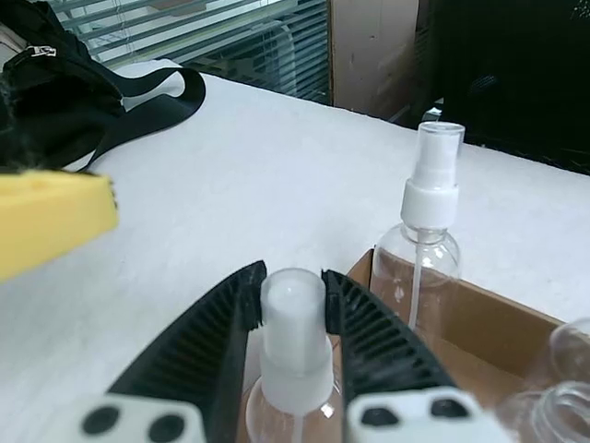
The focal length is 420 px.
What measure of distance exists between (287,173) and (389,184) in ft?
0.322

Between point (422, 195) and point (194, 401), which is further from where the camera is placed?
point (422, 195)

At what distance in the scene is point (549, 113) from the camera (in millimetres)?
511

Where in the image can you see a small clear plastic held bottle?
(292, 309)

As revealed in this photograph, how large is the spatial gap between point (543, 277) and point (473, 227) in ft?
0.204

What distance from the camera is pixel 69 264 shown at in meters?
0.337

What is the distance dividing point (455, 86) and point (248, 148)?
31.1 centimetres

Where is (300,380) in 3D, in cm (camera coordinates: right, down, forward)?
(0.3, 5.2, 13.4)

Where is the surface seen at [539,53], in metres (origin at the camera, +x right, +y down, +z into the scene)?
(0.282, -0.186, 0.475)

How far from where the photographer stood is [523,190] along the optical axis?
0.369 meters

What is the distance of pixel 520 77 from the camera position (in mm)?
505

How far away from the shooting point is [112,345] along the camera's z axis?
279 millimetres

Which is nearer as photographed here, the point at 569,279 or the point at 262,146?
the point at 569,279

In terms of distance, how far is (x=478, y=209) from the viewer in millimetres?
355

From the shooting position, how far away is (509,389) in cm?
23.6

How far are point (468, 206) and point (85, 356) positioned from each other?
0.314 meters

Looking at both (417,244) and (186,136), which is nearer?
(417,244)

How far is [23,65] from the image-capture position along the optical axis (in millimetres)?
383
